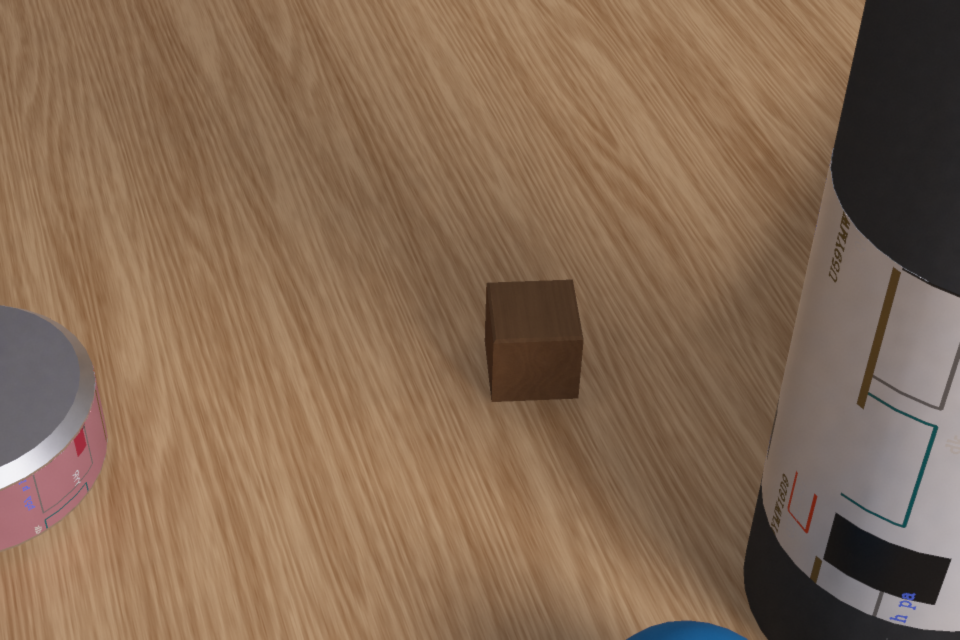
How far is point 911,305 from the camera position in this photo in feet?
1.15

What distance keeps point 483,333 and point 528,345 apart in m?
0.04

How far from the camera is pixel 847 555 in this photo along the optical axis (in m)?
0.41

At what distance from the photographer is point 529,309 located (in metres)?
0.52

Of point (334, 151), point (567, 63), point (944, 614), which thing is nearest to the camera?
point (944, 614)

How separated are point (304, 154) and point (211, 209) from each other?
4.8 centimetres

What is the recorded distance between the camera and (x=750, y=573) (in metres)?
0.47

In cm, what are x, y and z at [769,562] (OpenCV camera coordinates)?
(8.3, 6.9, 44.6)

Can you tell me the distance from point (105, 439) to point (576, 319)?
0.518ft

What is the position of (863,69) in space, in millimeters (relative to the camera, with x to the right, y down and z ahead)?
(84, -55, 342)

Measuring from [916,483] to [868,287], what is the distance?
5.5cm

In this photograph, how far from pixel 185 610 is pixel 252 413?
0.08 metres

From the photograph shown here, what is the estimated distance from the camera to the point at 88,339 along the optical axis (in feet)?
1.79

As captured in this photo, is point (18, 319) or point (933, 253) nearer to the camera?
point (933, 253)

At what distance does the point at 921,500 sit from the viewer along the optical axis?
0.38 metres

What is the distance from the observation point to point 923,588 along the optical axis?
1.326ft

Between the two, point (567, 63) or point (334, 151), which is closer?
point (334, 151)

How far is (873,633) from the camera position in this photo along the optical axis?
42.3 centimetres

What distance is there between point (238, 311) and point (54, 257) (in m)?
0.08

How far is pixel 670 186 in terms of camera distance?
616mm

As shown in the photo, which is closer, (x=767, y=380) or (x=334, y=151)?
(x=767, y=380)

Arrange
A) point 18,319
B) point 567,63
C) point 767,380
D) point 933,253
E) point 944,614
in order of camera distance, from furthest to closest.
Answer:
point 567,63 > point 767,380 > point 18,319 > point 944,614 > point 933,253

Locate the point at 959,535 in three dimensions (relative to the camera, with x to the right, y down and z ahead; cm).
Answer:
(11.9, 5.4, 38.8)
